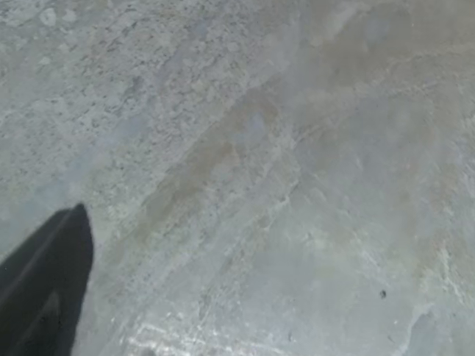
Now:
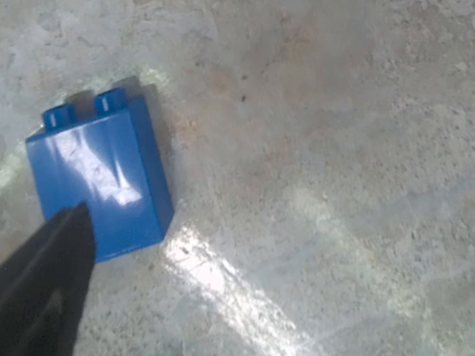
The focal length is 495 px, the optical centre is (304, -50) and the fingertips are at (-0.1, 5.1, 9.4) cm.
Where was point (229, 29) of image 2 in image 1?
out of view
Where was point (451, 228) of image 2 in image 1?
[86, 201]
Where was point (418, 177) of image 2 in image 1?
[39, 173]
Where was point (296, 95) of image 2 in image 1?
out of view
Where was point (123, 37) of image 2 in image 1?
out of view
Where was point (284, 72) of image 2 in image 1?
out of view
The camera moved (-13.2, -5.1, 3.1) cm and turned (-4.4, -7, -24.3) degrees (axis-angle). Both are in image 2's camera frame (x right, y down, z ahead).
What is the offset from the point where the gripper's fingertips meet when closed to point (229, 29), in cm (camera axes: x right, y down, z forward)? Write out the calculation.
Same point in image 1: out of view, so can't triangulate
Depth ≈ 16.3 cm
Right of the camera ≈ -2.5 cm
Down from the camera ≈ 2.4 cm
Offset = (right, down, depth) - fingertips = (-2.5, 2.4, 16.3) - (-0.1, 5.1, 9.4) = (-2.4, -2.7, 6.9) cm
If I closed now, would that point be between the fingertips? no
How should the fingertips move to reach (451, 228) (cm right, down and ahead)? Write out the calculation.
Same point in image 1: (86, 201)
Lens distortion: small
With the camera's turn undone = (86, 201) rotated by (4.4, 7, 24.3) degrees = (90, 55)
Shift in x = 90 - 451 = -361 px
Pixels from centre = 90 - 304 = -214 px
Depth = (focal length * move right - pixels from centre * move ahead) / shift = (495 * (-13.2) - (-214) * 3.1) / (-361) = (-6534 - (-663.4)) / (-361) = -5870.6 / (-361) = 16.3 cm
Right of the camera ≈ 4.8 cm
Down from the camera ≈ 8.5 cm
Offset = (right, down, depth) - fingertips = (4.8, 8.5, 16.3) - (-0.1, 5.1, 9.4) = (4.9, 3.4, 6.9) cm
If I closed now, would that point be between the fingertips? no
